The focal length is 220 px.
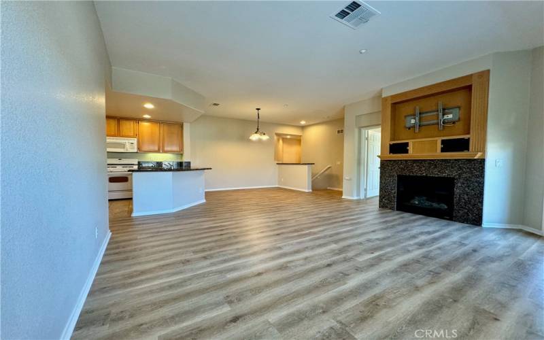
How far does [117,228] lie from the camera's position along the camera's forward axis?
3.41m

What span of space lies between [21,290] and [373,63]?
472 centimetres

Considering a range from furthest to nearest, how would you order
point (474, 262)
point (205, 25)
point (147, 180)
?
point (147, 180) > point (205, 25) > point (474, 262)

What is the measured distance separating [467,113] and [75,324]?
5.79 m

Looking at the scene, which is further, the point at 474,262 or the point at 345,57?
the point at 345,57

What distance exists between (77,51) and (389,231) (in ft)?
13.8

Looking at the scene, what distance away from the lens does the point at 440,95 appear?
425 centimetres

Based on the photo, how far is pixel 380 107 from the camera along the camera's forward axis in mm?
5559

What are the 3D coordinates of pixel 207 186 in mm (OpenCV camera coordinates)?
(-2425, 629, 8117)

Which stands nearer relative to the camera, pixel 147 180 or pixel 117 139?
pixel 147 180

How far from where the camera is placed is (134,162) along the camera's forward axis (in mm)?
6520

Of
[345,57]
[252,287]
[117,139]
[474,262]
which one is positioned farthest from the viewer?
[117,139]

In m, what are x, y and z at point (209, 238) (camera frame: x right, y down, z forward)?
(-0.87, 0.96, 3.02)

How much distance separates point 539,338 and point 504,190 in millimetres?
3224

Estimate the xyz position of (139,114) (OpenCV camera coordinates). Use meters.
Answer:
(-3.58, -1.49, 5.79)

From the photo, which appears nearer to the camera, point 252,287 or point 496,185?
point 252,287

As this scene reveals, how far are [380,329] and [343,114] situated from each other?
7.21 metres

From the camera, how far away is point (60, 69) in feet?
4.20

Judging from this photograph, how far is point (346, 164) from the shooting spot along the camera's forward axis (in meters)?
6.57

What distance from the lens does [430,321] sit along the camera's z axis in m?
1.46

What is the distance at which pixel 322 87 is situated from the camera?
4984 millimetres

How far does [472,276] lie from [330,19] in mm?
3163

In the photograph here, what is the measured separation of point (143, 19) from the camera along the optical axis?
2637 millimetres
